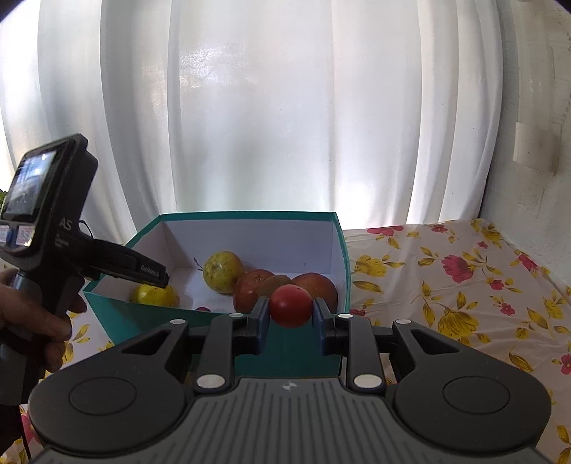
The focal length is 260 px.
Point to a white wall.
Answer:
(535,178)

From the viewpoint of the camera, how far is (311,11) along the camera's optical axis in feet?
1.098

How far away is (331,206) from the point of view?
549 mm

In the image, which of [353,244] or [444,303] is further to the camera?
[353,244]

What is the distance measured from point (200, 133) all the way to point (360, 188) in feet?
1.087

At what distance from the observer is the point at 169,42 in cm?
33.1

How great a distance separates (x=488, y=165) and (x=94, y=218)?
0.943m

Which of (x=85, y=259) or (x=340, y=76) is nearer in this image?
(x=85, y=259)

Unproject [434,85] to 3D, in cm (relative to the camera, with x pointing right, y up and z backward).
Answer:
(28.3, 30.1, -39.8)

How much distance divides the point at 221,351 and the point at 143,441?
0.038 meters

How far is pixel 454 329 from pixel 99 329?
20.45 inches

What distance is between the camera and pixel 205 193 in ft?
1.640

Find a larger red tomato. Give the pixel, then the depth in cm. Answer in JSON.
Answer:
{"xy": [291, 306], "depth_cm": 11.9}

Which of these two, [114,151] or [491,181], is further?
[491,181]

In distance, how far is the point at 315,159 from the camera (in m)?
0.490

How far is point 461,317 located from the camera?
0.319 meters

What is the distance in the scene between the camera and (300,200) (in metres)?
0.535

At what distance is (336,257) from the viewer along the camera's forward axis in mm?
361

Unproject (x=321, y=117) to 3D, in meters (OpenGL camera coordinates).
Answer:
(0.058, 0.223, -0.447)
